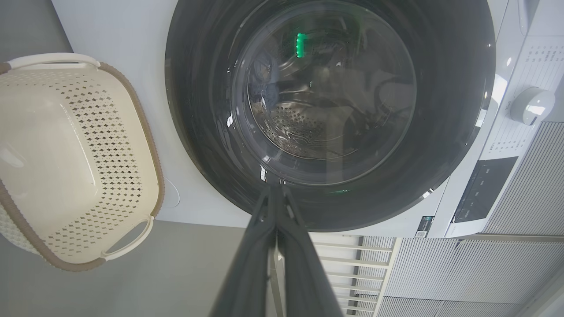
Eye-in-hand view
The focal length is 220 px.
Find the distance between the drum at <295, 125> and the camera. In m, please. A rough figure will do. 0.39 m
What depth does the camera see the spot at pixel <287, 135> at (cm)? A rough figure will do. 40 cm
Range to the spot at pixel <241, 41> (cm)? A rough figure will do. 32 cm
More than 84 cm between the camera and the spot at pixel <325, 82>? no
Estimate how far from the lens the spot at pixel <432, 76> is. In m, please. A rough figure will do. 0.29 m
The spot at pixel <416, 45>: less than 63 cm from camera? yes
